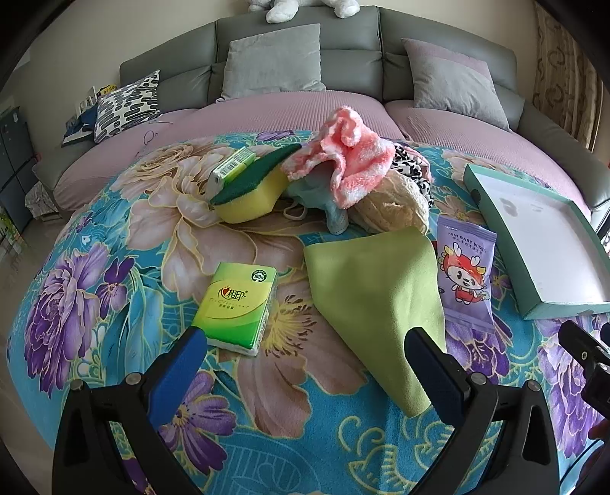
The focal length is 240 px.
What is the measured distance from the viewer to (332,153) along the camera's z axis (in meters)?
0.148

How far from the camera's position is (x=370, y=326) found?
5.27 inches

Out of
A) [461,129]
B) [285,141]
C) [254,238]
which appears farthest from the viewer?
[461,129]

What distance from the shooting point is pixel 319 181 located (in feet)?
0.587

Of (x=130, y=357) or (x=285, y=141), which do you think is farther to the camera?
(x=285, y=141)

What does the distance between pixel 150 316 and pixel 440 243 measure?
0.253m

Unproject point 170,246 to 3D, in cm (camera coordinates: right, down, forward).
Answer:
(-14.2, -1.6, 21.9)

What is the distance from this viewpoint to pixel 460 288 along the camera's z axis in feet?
0.458

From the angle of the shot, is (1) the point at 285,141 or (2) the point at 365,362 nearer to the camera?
(2) the point at 365,362

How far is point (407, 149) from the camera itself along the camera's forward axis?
0.708 ft

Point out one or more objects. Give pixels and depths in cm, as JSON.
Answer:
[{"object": "yellow-green sponge", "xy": [251, 193], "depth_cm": 18.2}, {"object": "pink fluffy cloth", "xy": [344, 164], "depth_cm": 15.1}, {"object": "cream scrunchie", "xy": [393, 208], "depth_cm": 17.2}, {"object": "green cloth", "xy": [376, 293], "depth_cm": 13.9}, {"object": "small green box", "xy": [233, 168], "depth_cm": 23.1}, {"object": "green tissue pack", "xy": [236, 302], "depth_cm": 15.1}]

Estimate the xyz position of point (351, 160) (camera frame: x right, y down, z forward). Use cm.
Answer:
(3.5, -7.4, 15.8)

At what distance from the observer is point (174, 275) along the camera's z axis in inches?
7.70

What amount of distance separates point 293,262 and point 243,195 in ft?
0.233

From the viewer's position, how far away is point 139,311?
16.8cm

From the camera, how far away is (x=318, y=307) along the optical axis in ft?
0.541

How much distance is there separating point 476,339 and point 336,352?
0.380 feet

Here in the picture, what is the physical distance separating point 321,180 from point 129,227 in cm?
25.3
